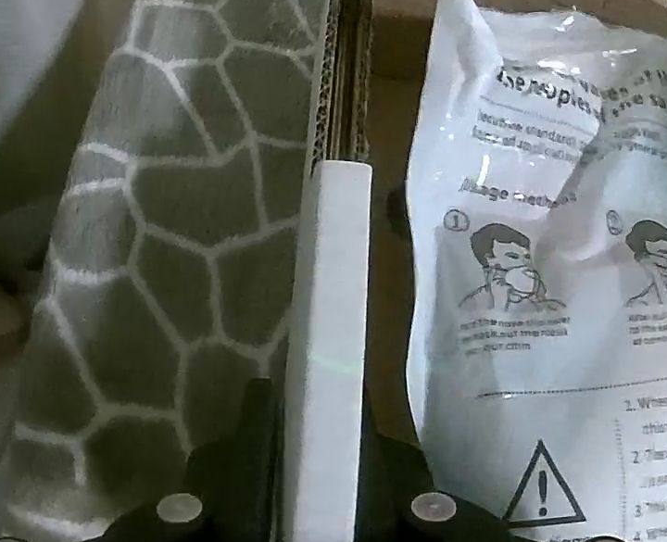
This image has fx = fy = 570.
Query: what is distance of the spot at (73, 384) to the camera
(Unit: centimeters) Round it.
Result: 13 cm
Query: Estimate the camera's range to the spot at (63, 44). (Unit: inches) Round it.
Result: 10 in
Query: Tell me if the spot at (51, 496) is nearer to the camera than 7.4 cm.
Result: no
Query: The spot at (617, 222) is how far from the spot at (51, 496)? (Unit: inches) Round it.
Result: 6 in
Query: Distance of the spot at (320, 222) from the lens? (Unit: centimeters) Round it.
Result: 9 cm
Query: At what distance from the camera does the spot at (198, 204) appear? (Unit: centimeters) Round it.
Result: 15 cm
